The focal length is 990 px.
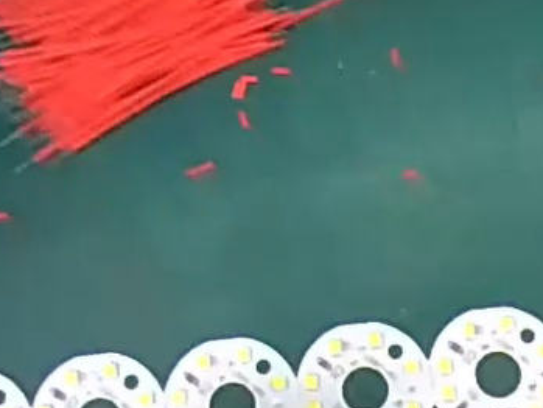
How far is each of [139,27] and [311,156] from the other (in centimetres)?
5.4

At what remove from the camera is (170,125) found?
243 millimetres

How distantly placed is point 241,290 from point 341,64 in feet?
0.20

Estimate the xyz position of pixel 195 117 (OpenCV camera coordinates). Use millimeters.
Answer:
(-19, -21, 243)

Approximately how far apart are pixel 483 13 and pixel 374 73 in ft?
0.10

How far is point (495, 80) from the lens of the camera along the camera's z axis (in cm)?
24.1

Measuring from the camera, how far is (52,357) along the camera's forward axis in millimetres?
233

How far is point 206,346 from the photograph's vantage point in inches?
9.00

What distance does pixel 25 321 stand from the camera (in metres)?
0.24

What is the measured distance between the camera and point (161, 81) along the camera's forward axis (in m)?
0.24

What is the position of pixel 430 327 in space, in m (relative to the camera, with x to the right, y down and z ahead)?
(0.037, 0.029, 0.227)

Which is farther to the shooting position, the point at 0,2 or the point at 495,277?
the point at 0,2

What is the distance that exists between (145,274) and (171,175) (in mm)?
25

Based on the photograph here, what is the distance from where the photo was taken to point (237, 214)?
0.24m

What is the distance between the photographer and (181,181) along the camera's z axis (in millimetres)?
239

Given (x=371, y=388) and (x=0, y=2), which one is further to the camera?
(x=0, y=2)

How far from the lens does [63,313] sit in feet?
0.78

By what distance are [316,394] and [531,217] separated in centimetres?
6.6

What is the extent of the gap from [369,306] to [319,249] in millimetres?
18

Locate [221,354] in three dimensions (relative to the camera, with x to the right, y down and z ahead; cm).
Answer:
(-1.2, 3.5, 22.9)
